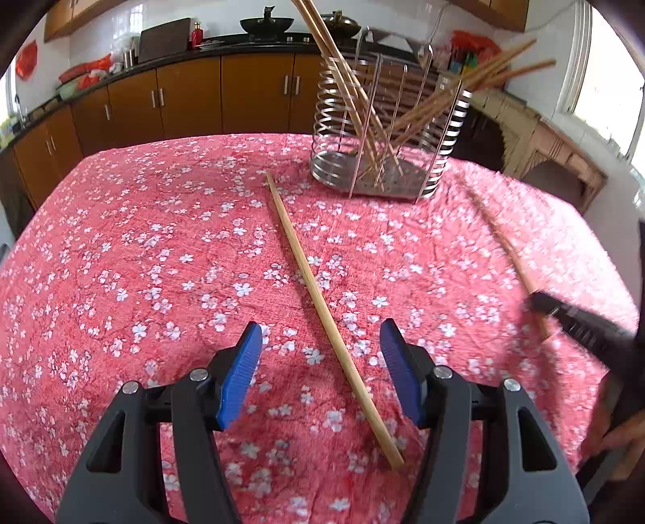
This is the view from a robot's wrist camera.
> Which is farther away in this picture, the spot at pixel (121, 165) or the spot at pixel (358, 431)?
spot at pixel (121, 165)
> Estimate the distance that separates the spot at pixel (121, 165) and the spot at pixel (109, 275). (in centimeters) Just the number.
21.2
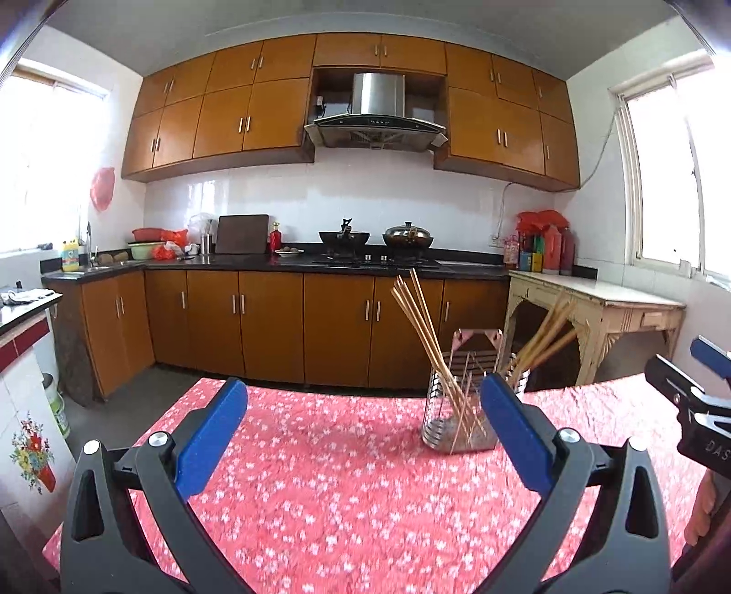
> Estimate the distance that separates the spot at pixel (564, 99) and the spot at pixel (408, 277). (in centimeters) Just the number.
201.1
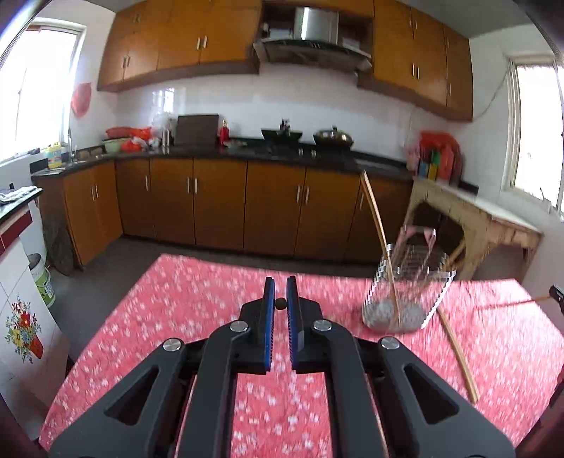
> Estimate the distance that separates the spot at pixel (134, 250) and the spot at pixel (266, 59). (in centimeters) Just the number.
188.3
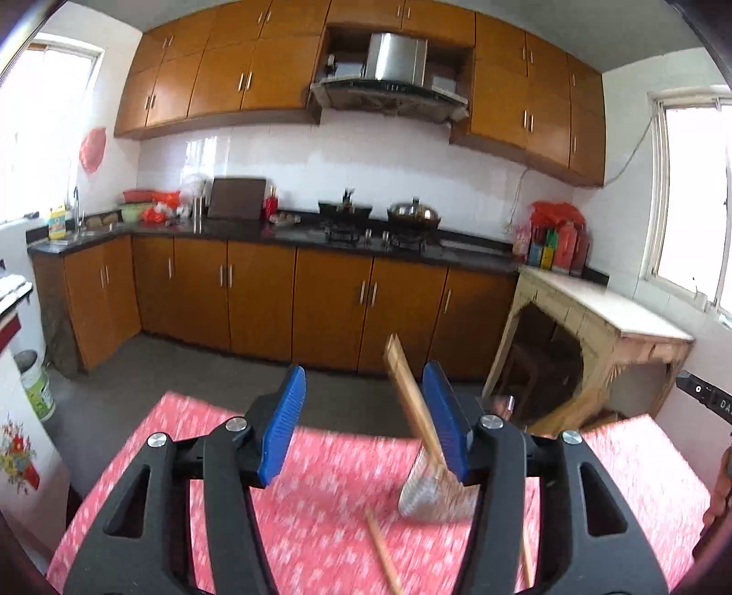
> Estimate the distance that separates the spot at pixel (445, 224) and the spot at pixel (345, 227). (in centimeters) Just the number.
72.5
